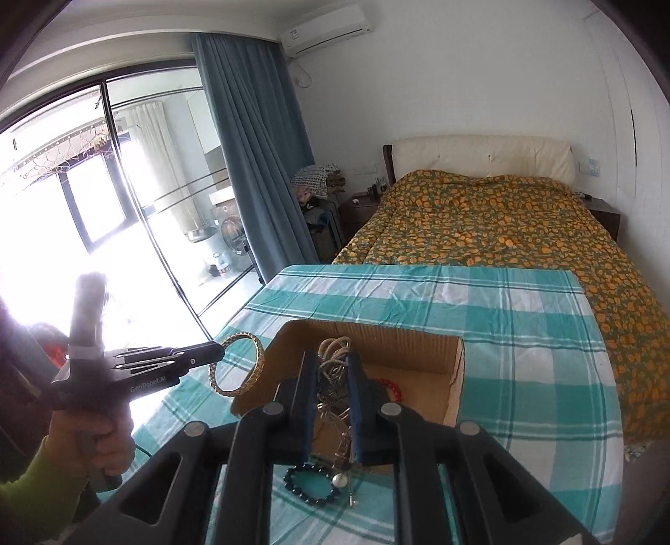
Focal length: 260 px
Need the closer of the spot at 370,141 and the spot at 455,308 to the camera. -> the spot at 455,308
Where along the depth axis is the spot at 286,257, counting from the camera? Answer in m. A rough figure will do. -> 2.0 m
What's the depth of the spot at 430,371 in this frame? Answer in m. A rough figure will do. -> 0.4 m
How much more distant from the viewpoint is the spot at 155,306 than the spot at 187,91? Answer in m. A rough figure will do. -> 1.3 m
